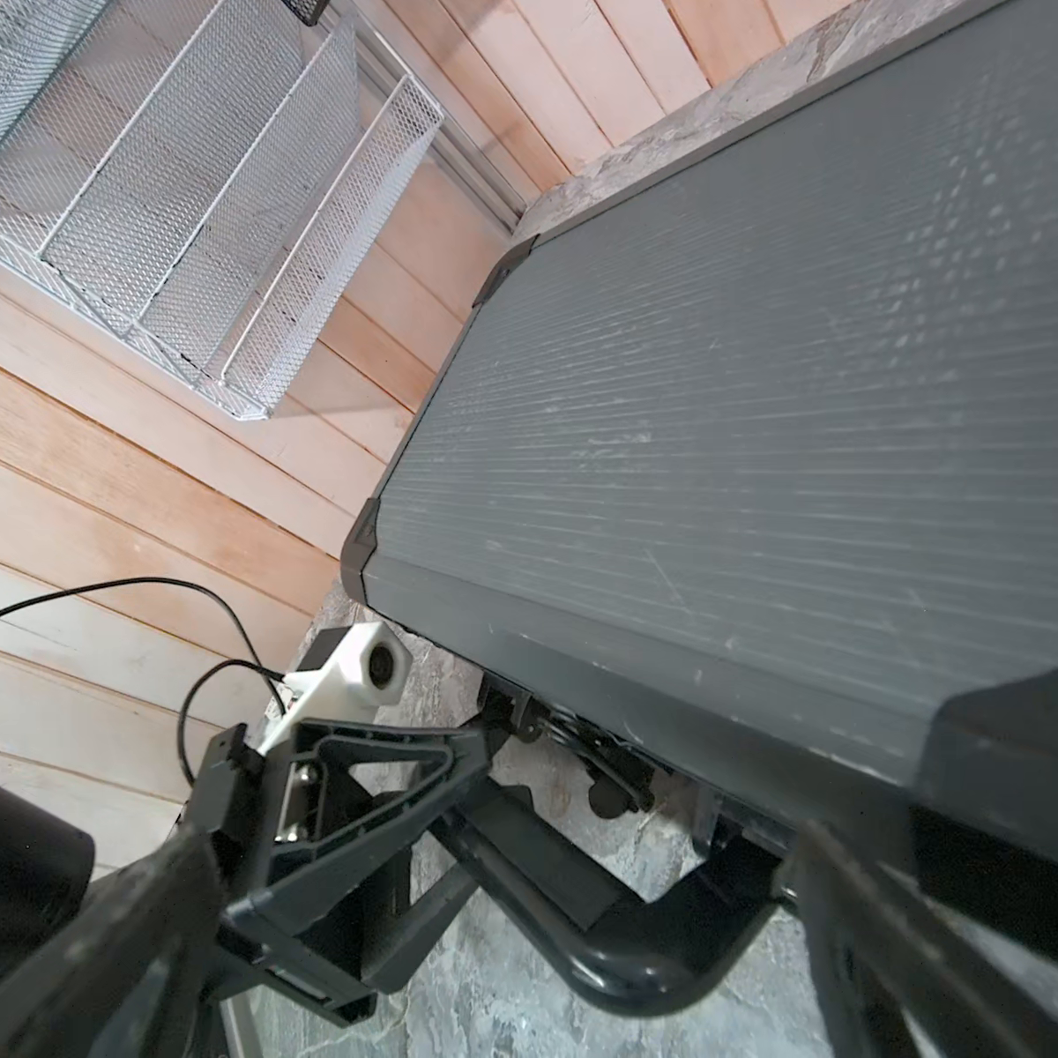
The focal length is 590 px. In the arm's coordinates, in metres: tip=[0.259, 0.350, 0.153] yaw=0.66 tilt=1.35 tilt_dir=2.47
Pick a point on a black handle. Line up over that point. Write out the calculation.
Black handle: pixel (613, 966)
Where the gripper would land: (643, 903)
Error right in the picture ≈ -0.030 m
Error up in the picture ≈ -0.002 m
Picture right, in the arm's axes = (cos(yaw), sin(yaw)) = (cos(0.66), sin(0.66)) = (0.790, 0.613)
Picture up, in the arm's axes = (-sin(yaw), cos(yaw)) = (-0.613, 0.790)
Move = error right × picture right + error up × picture up = -0.030 × (0.790, 0.613) + (-0.002) × (-0.613, 0.790) = (-0.022, -0.020) m
New position = tip + move = (0.259, 0.350) + (-0.022, -0.020) = (0.237, 0.330) m
Length of the move = √((-0.022)² + (-0.020)²) = 0.030 m
Lined up to begin with (within 0.02 m)? 0.030 ≥ 0.02, so no
